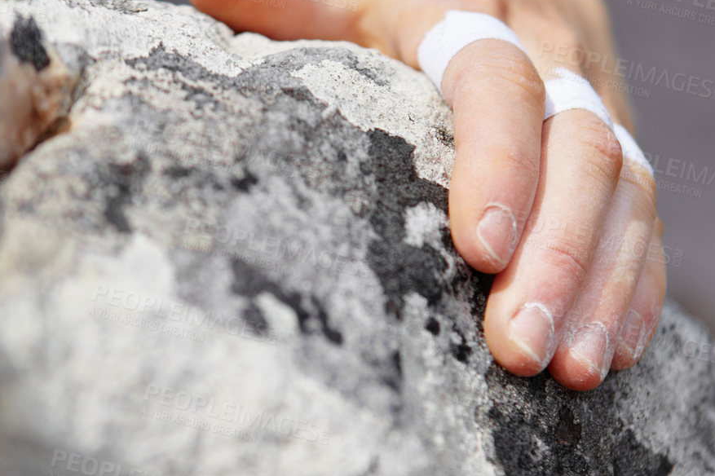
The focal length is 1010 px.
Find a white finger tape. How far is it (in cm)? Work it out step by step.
Location: (458, 39)
Edges: (418, 58), (505, 22)
Size in the image = sqrt((505 - 418)^2 + (58 - 22)^2) = 94 px
Actual size ≈ 1.9 cm
Depth = focal length * actual size / size in the image = 1010 * 1.9 / 94 = 20.4 cm
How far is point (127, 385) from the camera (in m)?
0.13
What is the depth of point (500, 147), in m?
0.17
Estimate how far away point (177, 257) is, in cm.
14.1
